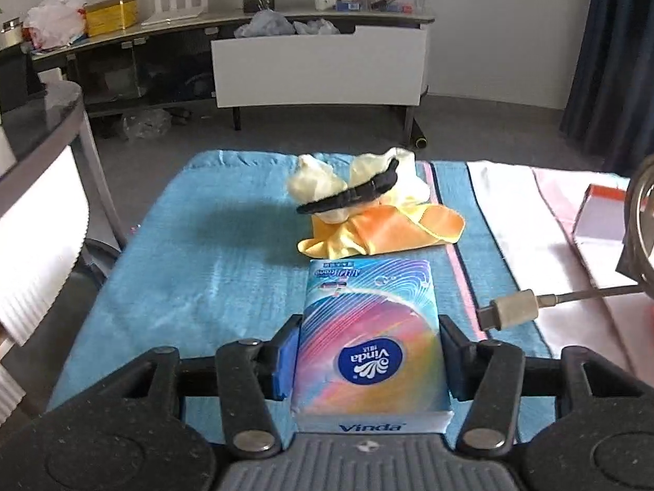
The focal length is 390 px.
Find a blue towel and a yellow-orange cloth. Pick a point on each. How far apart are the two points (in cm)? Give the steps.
Blue towel: at (211, 271), depth ~ 25.2 cm
Yellow-orange cloth: at (382, 229), depth ~ 26.3 cm
Gap across the image ~ 12.2 cm
Depth gap = 26.3 - 25.2 = 1.1 cm
Distance = sqrt(gap across the image**2 + depth gap**2) = sqrt(12.2**2 + 1.1**2) = 12.2 cm
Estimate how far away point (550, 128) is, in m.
1.521
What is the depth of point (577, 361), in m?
0.082
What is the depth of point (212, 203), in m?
0.316
